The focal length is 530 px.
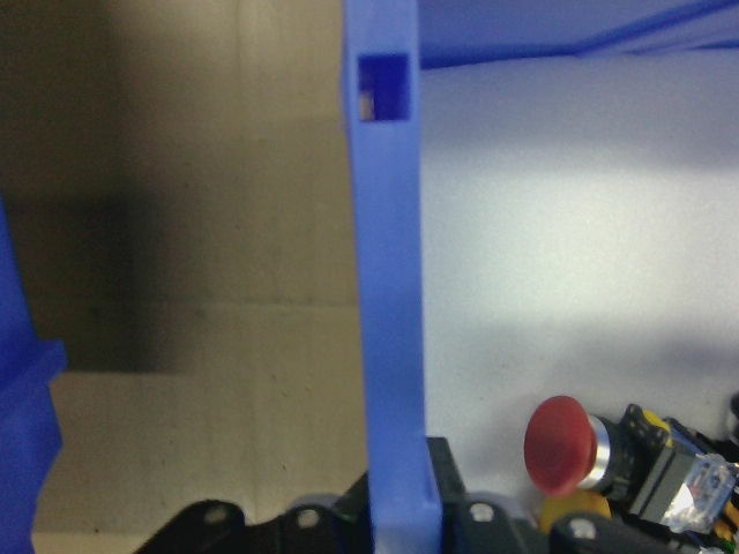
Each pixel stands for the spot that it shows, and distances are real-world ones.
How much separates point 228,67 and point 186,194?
6.8cm

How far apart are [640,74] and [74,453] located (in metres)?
0.378

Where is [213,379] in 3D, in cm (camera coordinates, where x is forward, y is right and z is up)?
(30.8, -9.3, -5.9)

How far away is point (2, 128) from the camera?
27.3 cm

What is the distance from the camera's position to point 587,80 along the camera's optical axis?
0.263 metres

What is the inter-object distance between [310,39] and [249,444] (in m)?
0.228

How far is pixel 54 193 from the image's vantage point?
280 millimetres

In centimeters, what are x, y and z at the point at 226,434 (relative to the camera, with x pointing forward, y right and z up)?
(31.7, -8.8, -9.4)

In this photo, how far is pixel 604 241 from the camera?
0.284 m

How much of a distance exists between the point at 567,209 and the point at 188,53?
8.15 inches

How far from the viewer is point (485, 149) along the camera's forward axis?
0.886ft

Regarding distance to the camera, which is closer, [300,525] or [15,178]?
[300,525]

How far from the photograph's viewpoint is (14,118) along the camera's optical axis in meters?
0.271

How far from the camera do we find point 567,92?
0.865ft

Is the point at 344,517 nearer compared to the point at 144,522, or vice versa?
the point at 344,517

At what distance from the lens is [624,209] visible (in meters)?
0.279

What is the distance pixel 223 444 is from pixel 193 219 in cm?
13.6

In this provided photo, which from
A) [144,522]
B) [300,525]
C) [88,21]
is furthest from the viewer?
[144,522]

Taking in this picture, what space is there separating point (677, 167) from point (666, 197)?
0.62 inches

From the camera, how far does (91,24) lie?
259 millimetres

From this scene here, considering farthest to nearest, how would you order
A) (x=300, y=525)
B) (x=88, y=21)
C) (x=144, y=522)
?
1. (x=144, y=522)
2. (x=88, y=21)
3. (x=300, y=525)

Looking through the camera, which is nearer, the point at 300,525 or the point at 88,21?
the point at 300,525

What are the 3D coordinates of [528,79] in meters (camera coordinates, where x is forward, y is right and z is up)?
(0.262, 0.076, 0.097)
